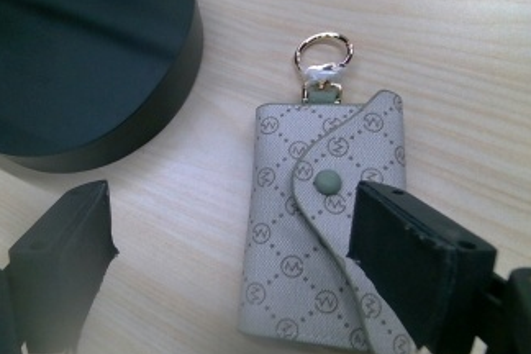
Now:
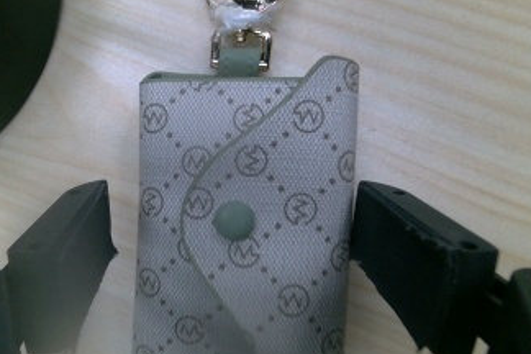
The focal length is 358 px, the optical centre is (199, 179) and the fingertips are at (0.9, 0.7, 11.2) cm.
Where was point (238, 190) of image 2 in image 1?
[329, 164]
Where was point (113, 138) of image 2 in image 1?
[229, 149]
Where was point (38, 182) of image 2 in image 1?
[170, 177]
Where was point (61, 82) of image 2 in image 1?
[195, 113]
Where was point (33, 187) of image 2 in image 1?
[166, 180]
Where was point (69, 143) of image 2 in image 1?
[196, 152]
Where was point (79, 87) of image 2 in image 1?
[207, 117]
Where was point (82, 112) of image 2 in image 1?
[208, 132]
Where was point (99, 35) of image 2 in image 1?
[222, 85]
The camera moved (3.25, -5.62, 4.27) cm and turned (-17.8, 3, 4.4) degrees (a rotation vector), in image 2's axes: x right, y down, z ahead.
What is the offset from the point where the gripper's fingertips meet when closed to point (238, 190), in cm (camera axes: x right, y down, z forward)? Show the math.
Same point in image 1: (329, 164)
Lens distortion: small
Corrected for the turn = (329, 164) rotated by (17.8, -3, -4.4) degrees = (310, 39)
Shift in y = 39 − 190 = -151 px
Pixels from centre = 39 − 179 = -140 px
Depth = (focal length × move down − pixels from centre × move ahead) / shift = (358 × (-5.62) − (-140) × 4.27) / (-151) = (-2011.96 − (-597.8)) / (-151) = -1414.16 / (-151) = 9.4 cm
Right of the camera = (x − centre x) × depth / focal length = (238 − 199) × 9.4 / 358 = 1.0 cm
Down from the camera = (y − centre y) × depth / focal length = (190 − 179) × 9.4 / 358 = 0.3 cm
From the fingertips = (right, down, depth) − fingertips = (1.0, 0.3, 9.4) − (0.9, 0.7, 11.2) = (0.1, -0.4, -1.8) cm
If I closed now, would that point be between the fingertips? yes
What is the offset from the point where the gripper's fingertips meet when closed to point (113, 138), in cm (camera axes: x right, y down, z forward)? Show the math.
Same point in image 1: (229, 149)
Lens distortion: small
Corrected for the turn = (229, 149) rotated by (17.8, -3, -4.4) degrees = (205, 29)
Shift in y = 29 − 138 = -109 px
Pixels from centre = 29 − 179 = -150 px
Depth = (focal length × move down − pixels from centre × move ahead) / shift = (358 × (-5.62) − (-150) × 4.27) / (-109) = (-2011.96 − (-640.5)) / (-109) = -1371.46 / (-109) = 12.6 cm
Right of the camera = (x − centre x) × depth / focal length = (113 − 199) × 12.6 / 358 = -3.0 cm
Down from the camera = (y − centre y) × depth / focal length = (138 − 179) × 12.6 / 358 = -1.4 cm
From the fingertips = (right, down, depth) − fingertips = (-3.0, -1.4, 12.6) − (0.9, 0.7, 11.2) = (-3.9, -2.1, 1.4) cm
If I closed now, would that point be between the fingertips? no
